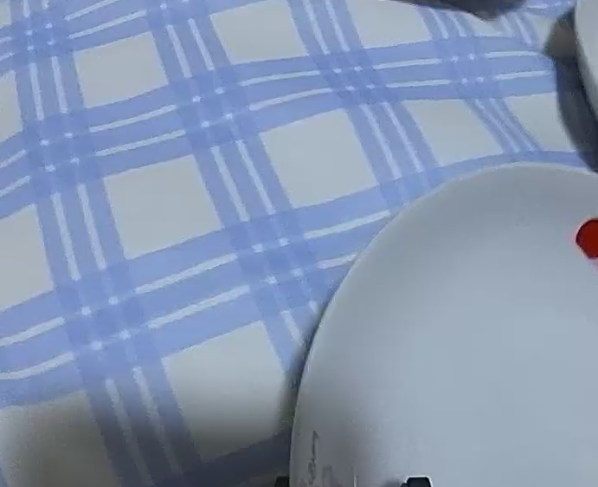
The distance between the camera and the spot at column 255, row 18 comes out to 0.19 metres.
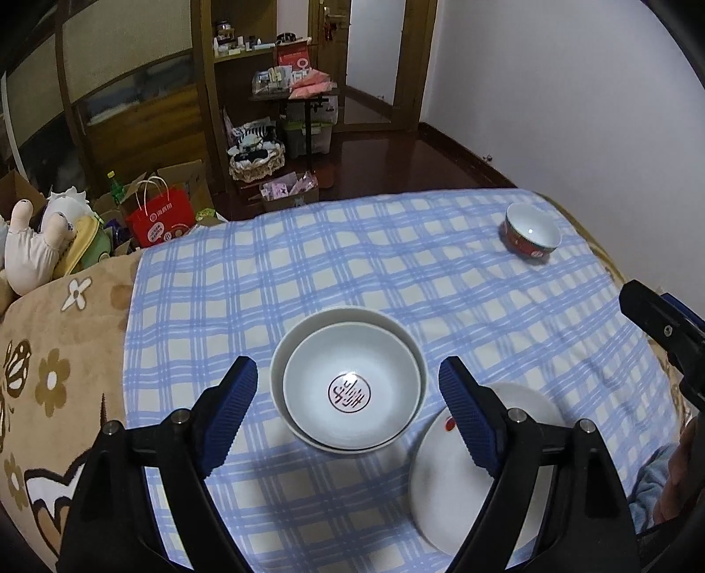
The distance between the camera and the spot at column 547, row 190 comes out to 1.12 metres.
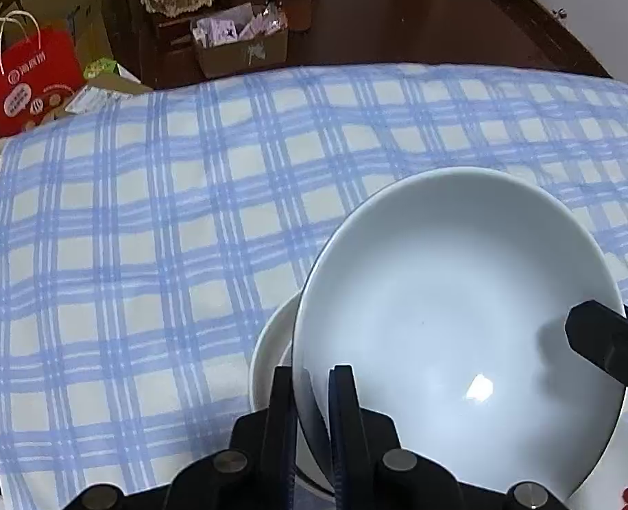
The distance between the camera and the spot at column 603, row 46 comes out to 1.16 metres.
